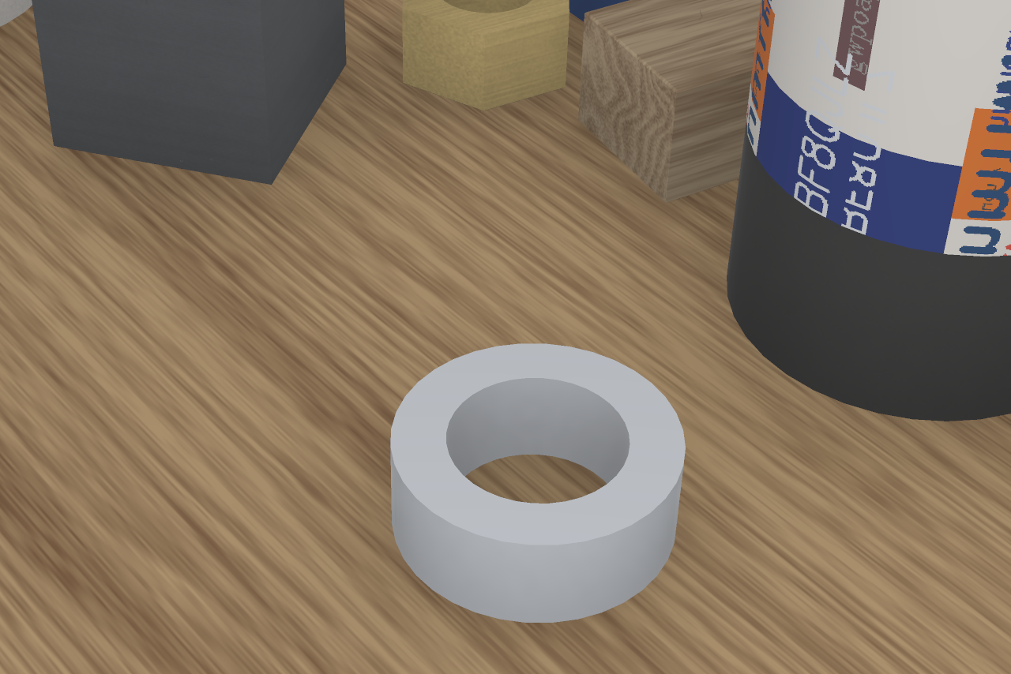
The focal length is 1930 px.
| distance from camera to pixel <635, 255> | 0.408m |
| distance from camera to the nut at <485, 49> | 0.437m |
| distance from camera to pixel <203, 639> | 0.323m |
